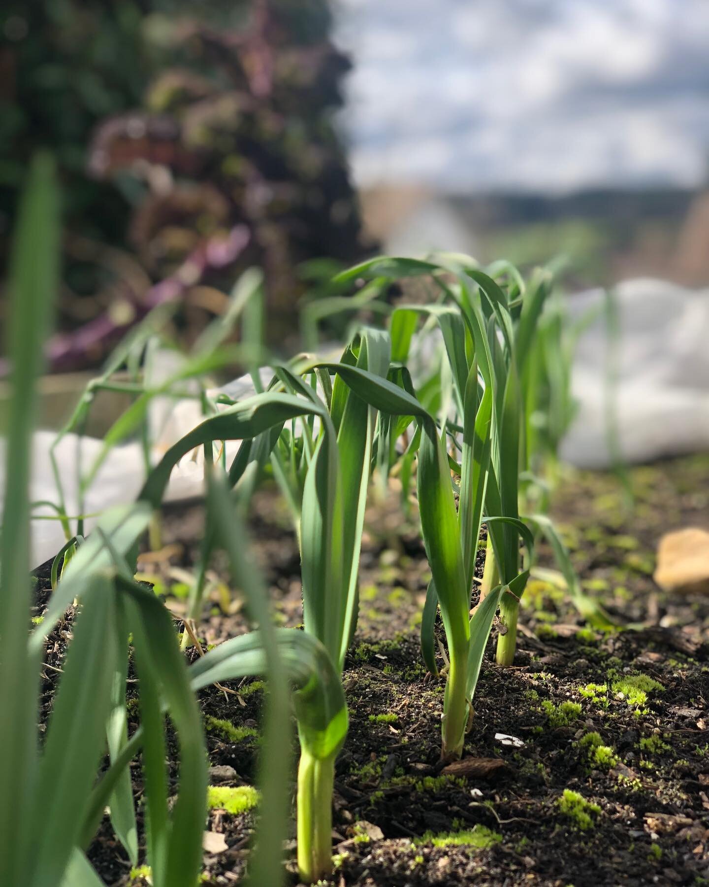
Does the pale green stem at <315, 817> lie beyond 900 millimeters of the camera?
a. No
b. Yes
a
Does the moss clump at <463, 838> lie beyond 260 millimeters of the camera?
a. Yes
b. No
a
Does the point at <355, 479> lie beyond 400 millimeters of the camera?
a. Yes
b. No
a
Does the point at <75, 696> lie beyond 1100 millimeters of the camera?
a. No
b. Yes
a
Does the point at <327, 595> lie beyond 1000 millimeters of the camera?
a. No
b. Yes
a
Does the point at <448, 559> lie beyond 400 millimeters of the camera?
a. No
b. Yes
b
